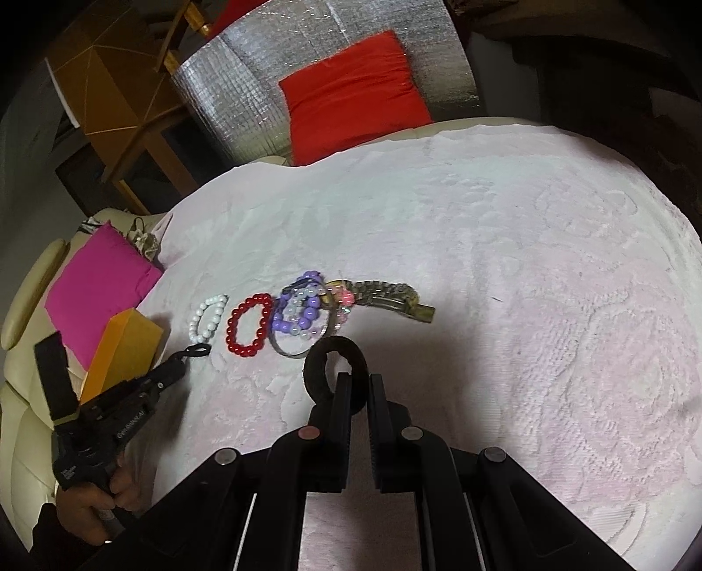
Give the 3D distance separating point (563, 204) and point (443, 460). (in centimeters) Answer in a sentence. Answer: In the real scene, point (563, 204) and point (443, 460) are separated by 24.6 centimetres, point to point.
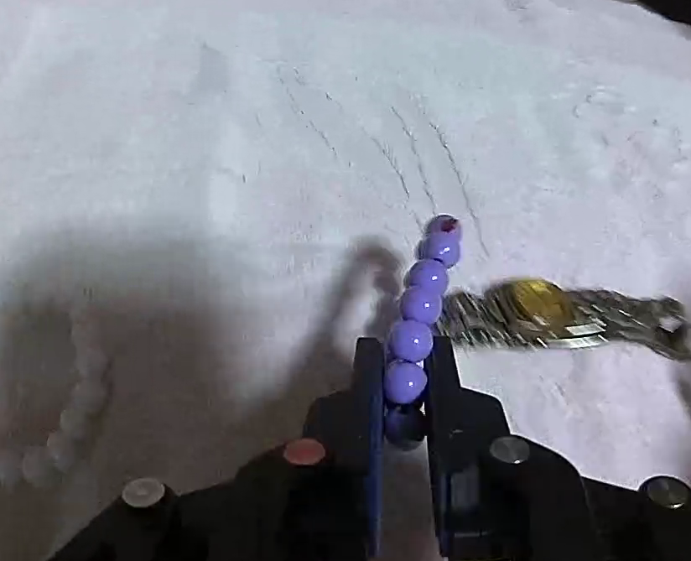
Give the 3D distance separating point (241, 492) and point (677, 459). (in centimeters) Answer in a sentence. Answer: In the real scene, point (241, 492) and point (677, 459) are separated by 14.2 centimetres, point to point.
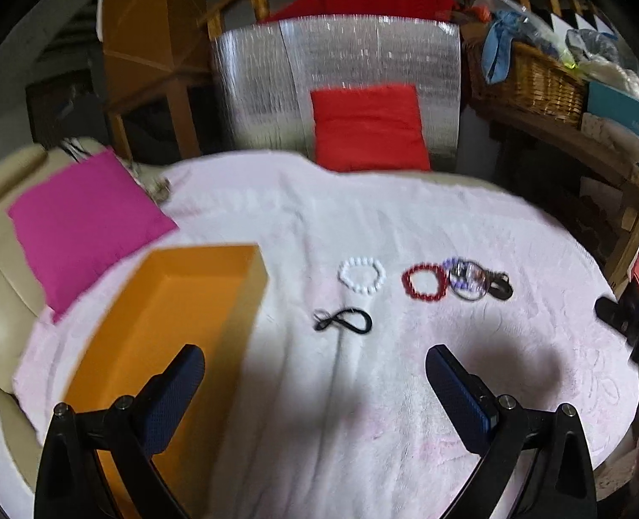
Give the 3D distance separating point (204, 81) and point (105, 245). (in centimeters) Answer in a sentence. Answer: In the real scene, point (204, 81) and point (105, 245) are separated by 82.0 centimetres, point to point.
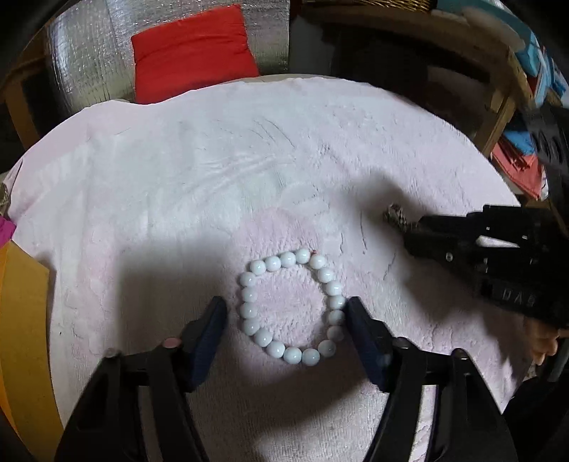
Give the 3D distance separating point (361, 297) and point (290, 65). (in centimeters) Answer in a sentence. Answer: In the real scene, point (361, 297) and point (290, 65) are separated by 100.1 centimetres, point to point.
